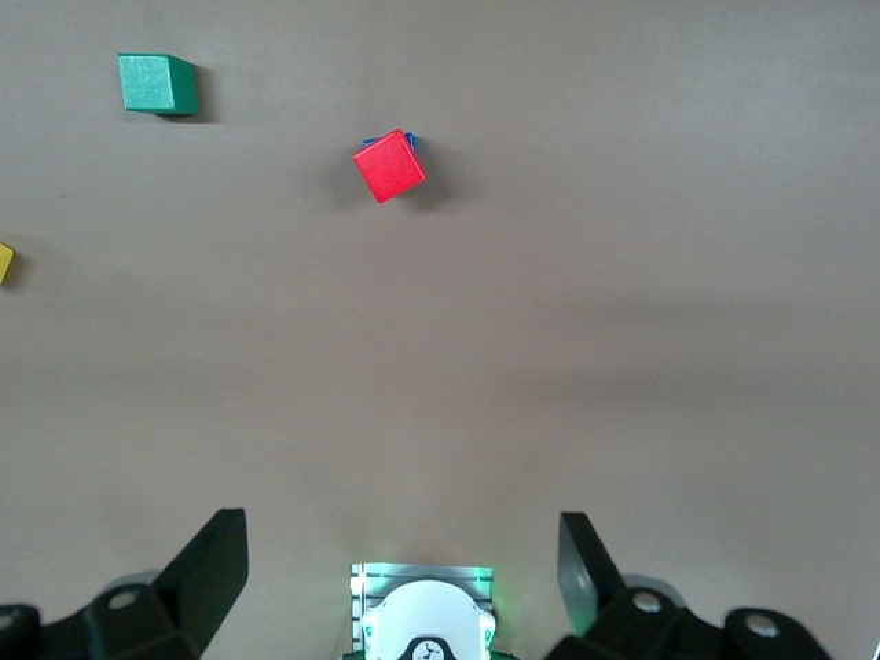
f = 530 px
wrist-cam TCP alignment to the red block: 3 cm to the left, 17 cm up
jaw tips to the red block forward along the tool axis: 34 cm
